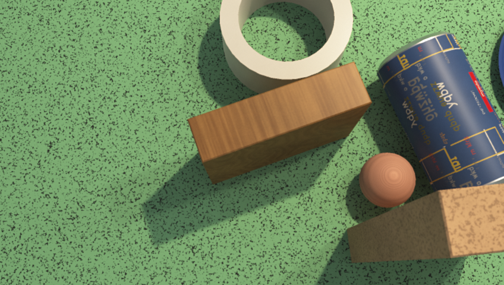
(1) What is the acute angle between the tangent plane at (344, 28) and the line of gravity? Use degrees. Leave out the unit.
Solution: 90
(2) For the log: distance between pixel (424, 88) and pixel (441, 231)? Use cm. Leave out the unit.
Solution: 20
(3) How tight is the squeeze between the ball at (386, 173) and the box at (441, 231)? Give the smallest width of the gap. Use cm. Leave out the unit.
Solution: 1
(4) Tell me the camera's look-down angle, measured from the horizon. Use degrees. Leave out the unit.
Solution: 77
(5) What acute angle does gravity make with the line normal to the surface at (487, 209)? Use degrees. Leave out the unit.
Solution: 0
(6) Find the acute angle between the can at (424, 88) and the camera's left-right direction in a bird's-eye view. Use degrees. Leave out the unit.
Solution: 68
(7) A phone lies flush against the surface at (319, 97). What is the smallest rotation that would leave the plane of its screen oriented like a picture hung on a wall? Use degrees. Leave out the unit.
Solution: 90
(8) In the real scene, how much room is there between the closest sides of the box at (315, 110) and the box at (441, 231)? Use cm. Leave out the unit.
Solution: 7
